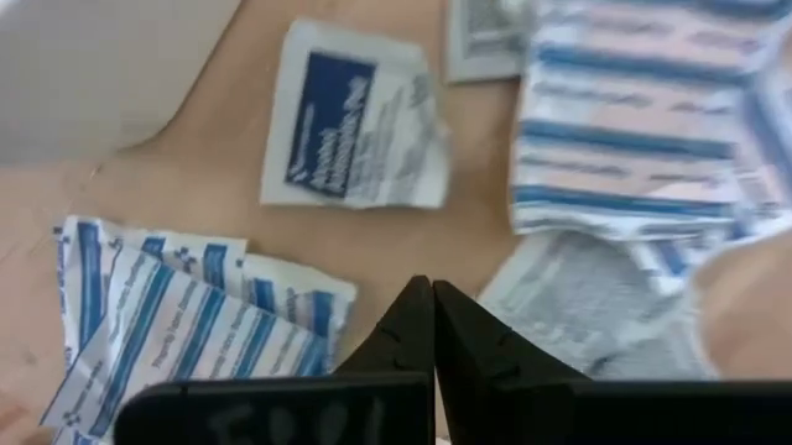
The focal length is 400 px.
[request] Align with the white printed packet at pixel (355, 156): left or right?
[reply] Left
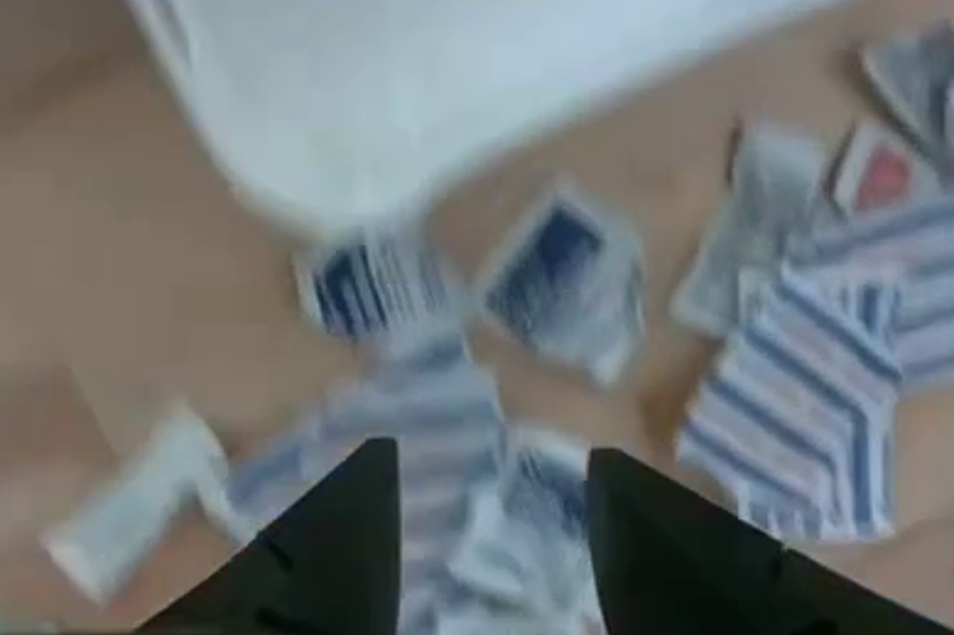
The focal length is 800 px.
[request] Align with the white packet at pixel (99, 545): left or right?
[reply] Left
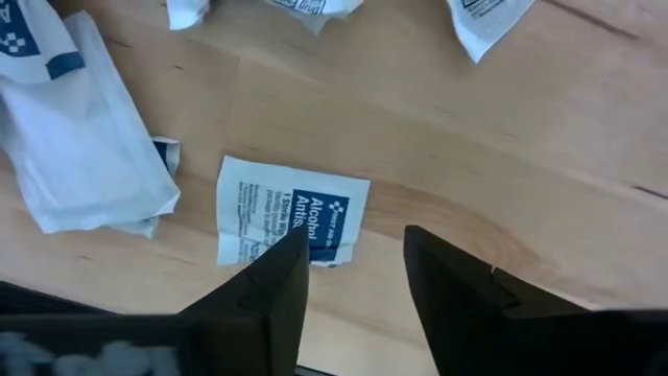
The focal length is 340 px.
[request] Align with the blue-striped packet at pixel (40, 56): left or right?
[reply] Left
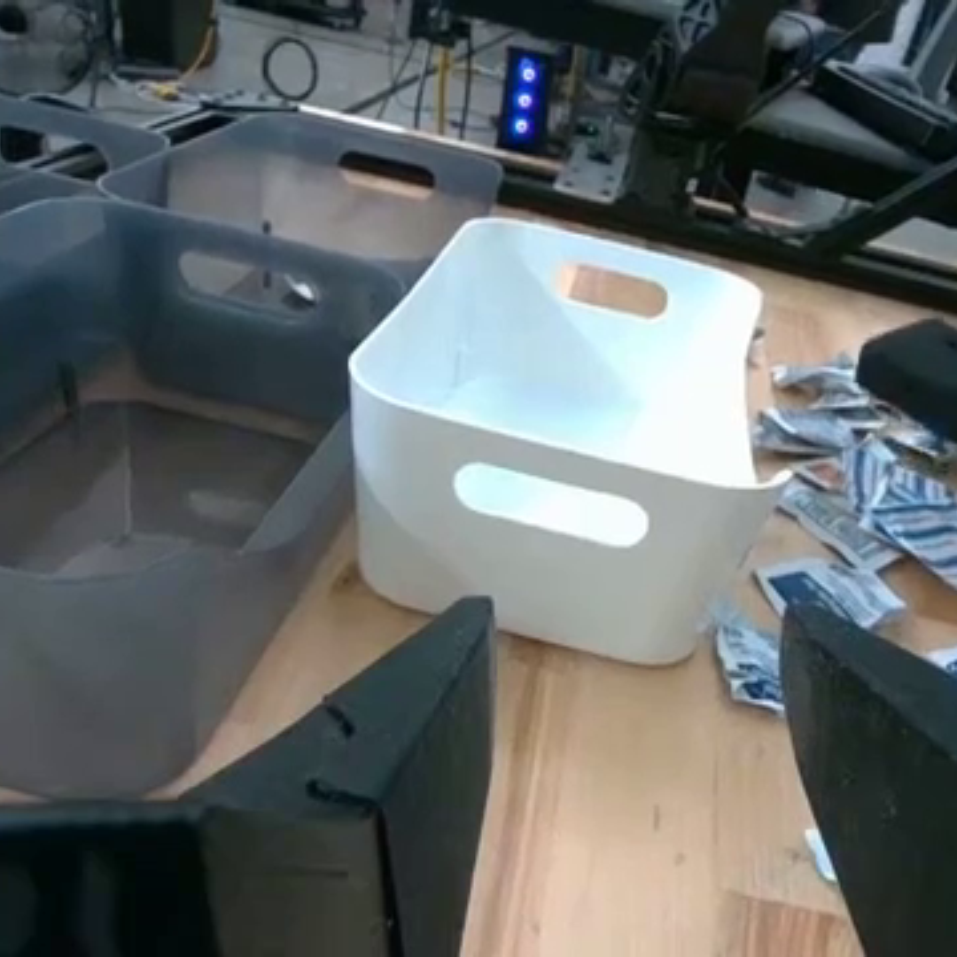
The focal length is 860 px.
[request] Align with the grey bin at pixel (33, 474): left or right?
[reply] Left
